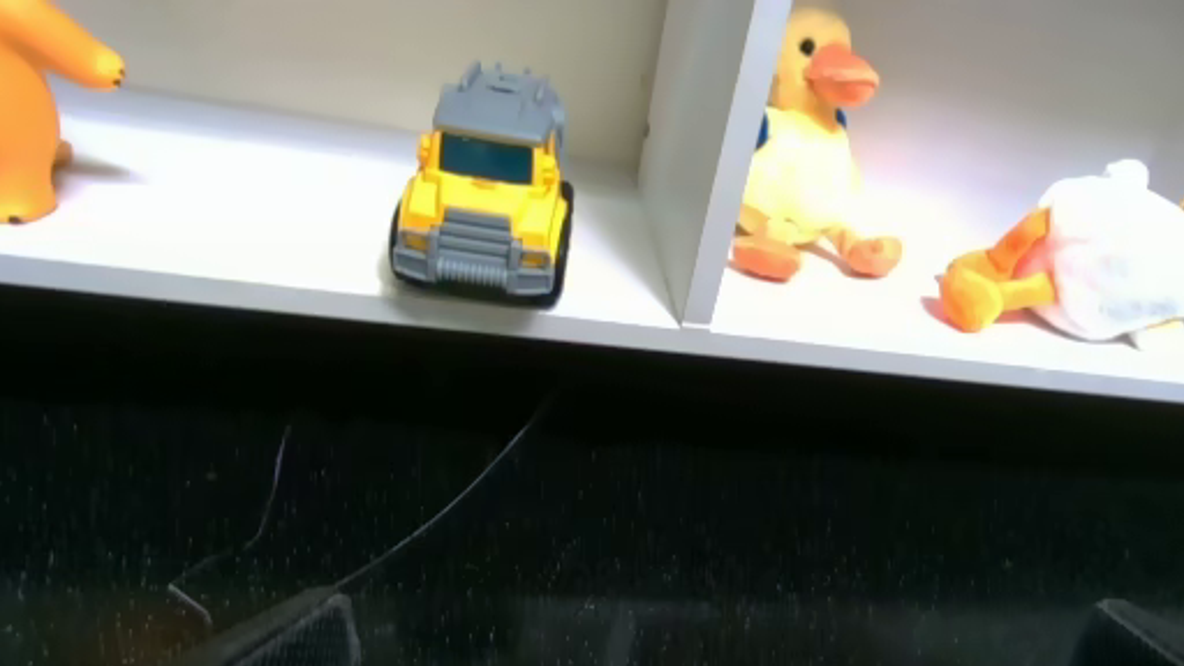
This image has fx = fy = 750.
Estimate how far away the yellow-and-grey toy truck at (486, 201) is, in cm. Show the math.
Actual span ≈ 8.2 cm
Endpoints: (470, 290), (510, 74)
Span in pixels = √((510 - 470)² + (290 - 74)²) = 220 px
Distance = focal length × actual span / span in pixels = 750 × 8.2 / 220 = 28.0 cm
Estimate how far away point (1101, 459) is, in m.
0.463
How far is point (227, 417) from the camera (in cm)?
33.4
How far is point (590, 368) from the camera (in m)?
0.425
